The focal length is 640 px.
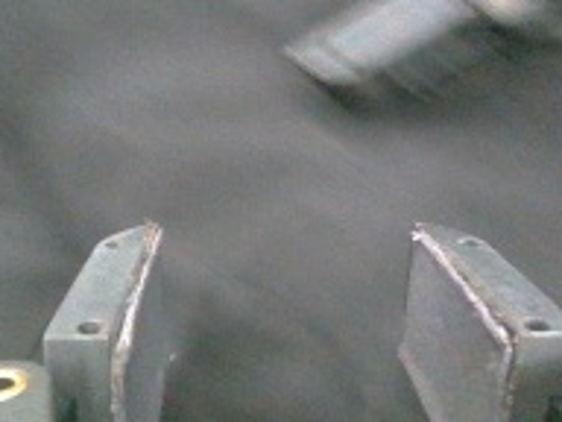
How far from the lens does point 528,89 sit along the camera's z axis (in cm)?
20.9

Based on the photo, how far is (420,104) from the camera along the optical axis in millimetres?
203

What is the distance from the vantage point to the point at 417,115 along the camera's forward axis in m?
0.20

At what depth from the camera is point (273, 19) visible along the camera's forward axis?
0.709 feet

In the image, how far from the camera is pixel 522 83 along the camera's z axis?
20.9 centimetres

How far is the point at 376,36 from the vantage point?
0.619ft

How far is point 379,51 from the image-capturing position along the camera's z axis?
18.8cm
